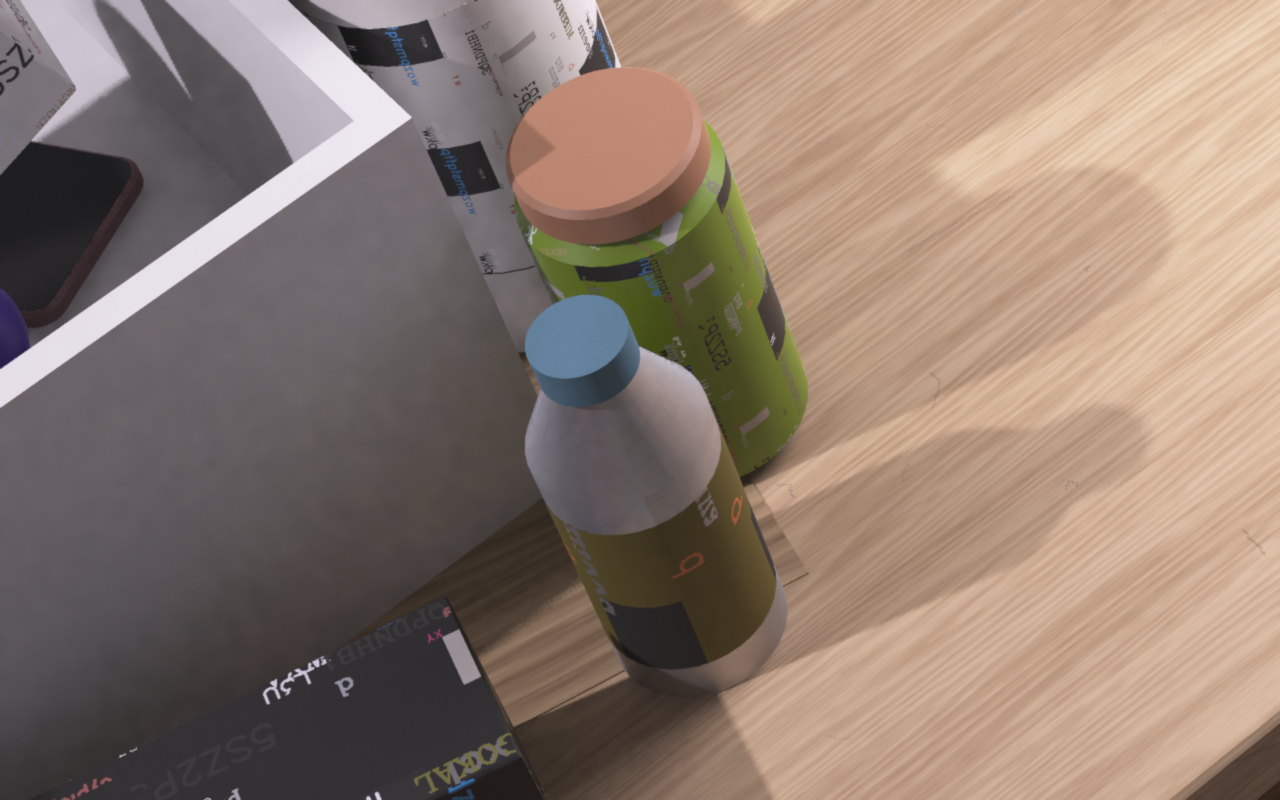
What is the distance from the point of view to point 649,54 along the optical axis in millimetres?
1362

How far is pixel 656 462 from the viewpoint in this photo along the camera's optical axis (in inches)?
43.66

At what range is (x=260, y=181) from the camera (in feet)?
4.35

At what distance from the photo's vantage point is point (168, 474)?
114.8 cm

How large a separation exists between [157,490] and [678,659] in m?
0.16

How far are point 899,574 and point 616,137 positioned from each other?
0.529ft

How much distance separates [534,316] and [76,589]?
19.7 centimetres

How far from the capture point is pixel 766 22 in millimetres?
1357

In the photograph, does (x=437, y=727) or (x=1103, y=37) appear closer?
(x=437, y=727)

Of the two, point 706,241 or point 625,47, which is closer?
point 706,241

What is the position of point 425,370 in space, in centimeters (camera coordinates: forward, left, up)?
(118.6, 6.5, 0.9)

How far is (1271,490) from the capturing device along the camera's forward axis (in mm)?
1177

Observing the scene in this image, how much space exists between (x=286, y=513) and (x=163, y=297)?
104mm

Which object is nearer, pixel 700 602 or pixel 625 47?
pixel 700 602

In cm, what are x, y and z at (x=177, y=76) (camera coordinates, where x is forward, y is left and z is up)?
(133.7, 15.7, 11.0)

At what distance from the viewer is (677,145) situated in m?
1.14

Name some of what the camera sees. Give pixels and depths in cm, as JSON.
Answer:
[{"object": "bottle", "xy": [649, 504], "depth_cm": 111.4}]

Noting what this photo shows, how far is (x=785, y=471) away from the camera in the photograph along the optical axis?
1230 mm
